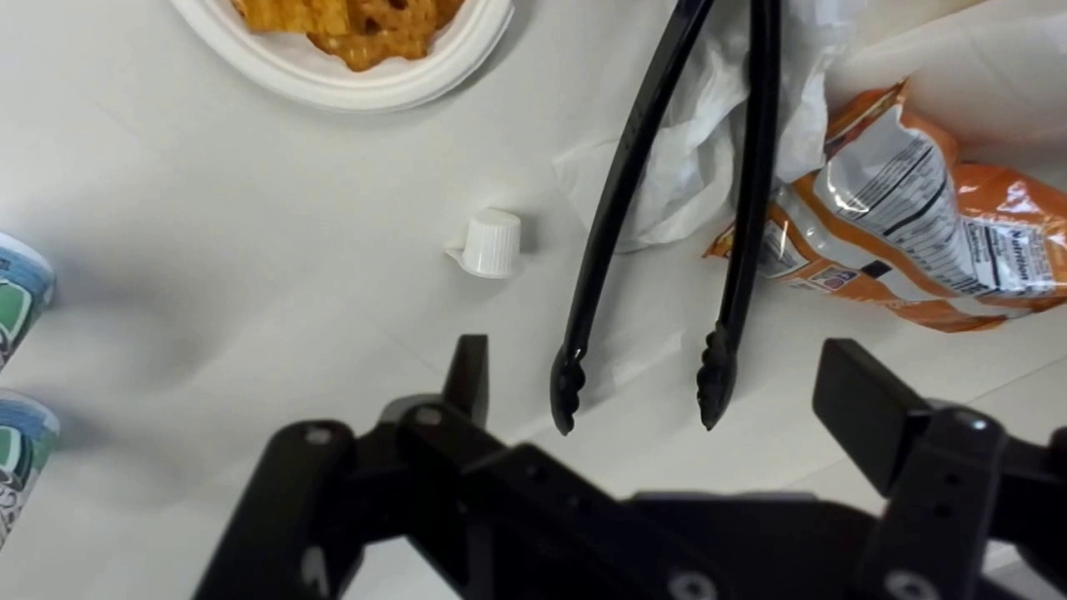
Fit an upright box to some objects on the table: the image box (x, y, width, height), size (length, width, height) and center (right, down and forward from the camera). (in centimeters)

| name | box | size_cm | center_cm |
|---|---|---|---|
| white plastic cap | [447, 209, 74, 70] | [3.6, 2.6, 3.3] | [-2.6, -3.3, 32.6] |

